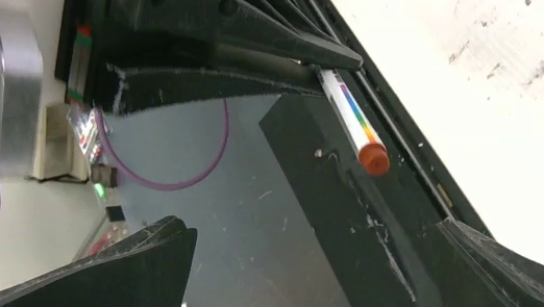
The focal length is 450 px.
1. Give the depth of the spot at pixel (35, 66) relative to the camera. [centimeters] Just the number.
13
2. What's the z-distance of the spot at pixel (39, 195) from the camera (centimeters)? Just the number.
253
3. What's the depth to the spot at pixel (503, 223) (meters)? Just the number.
0.33
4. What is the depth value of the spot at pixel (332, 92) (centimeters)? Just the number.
21
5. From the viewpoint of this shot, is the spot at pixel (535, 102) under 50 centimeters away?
yes
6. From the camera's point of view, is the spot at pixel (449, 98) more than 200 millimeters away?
yes
